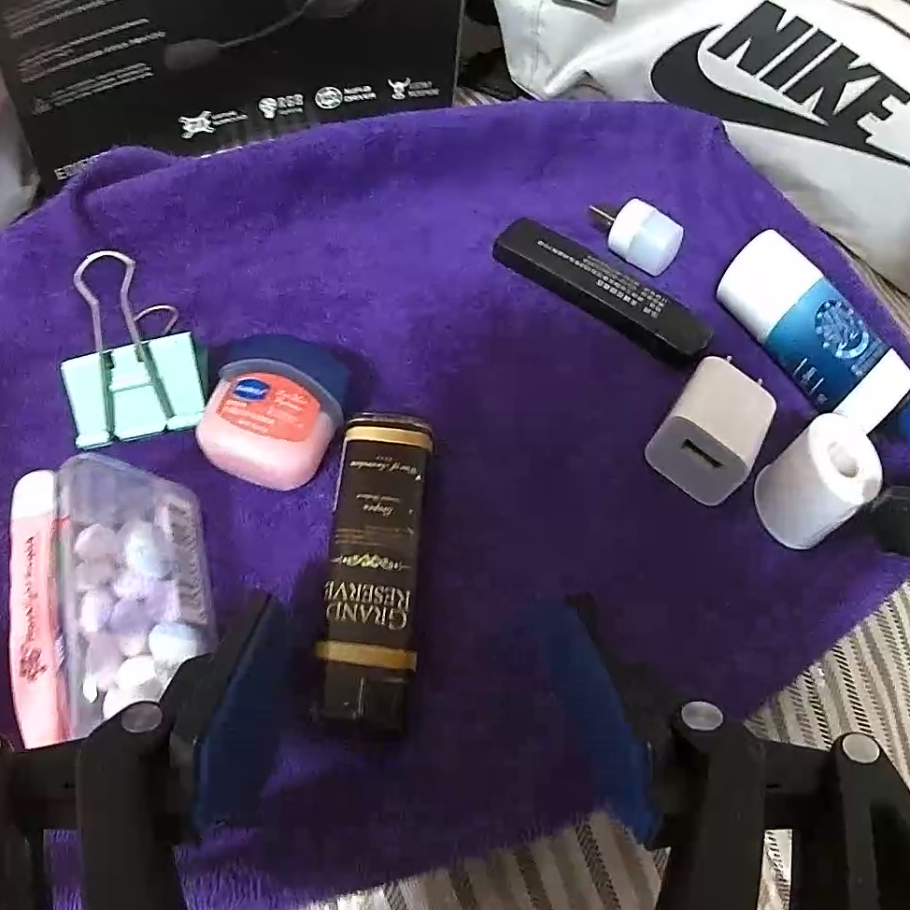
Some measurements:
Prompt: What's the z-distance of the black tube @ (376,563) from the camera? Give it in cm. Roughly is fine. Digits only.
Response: 13

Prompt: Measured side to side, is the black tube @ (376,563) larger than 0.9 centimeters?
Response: Yes.

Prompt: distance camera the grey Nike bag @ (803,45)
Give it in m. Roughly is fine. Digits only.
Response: 0.16

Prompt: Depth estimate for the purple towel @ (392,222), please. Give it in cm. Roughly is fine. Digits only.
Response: 20

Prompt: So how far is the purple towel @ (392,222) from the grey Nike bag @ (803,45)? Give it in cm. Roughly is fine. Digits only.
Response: 20

